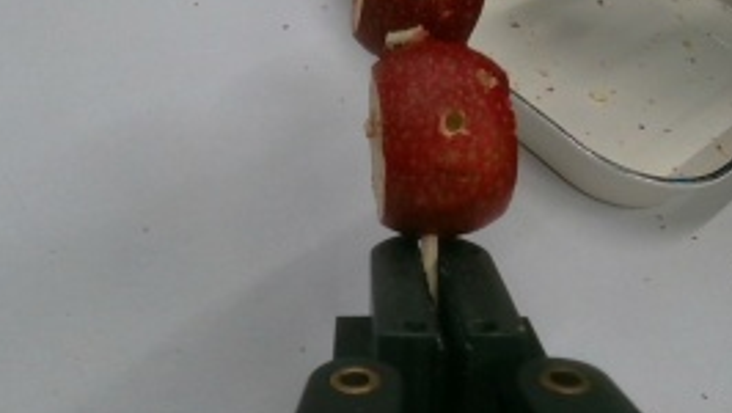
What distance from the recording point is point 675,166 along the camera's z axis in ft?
0.605

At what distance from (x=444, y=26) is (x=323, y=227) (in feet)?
0.265

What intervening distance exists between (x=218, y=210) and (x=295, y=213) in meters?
0.020

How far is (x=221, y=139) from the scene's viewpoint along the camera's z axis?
17.3 cm

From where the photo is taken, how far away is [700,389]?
0.140 meters

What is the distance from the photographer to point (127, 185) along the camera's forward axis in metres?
0.158

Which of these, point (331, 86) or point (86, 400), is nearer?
point (86, 400)

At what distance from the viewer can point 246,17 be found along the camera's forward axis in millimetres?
210

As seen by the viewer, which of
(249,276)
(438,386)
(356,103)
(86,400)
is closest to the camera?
(438,386)

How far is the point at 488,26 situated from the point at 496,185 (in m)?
0.154

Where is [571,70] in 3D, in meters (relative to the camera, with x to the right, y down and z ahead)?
(0.070, -0.046, 0.208)

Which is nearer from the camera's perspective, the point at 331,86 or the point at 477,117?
the point at 477,117

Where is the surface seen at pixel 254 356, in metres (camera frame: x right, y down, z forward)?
(-0.025, 0.034, 0.132)

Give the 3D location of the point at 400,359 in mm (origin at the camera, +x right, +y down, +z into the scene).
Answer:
(4, 19, 73)

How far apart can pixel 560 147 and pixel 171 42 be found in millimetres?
126

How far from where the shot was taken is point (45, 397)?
121 millimetres

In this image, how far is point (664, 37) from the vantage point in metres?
0.229

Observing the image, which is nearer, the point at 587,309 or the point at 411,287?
the point at 411,287

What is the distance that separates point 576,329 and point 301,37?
0.130 metres

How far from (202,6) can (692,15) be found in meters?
0.188

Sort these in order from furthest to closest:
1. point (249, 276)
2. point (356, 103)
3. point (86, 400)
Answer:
1. point (356, 103)
2. point (249, 276)
3. point (86, 400)

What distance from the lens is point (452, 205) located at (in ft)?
0.264

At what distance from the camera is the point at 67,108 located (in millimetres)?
173
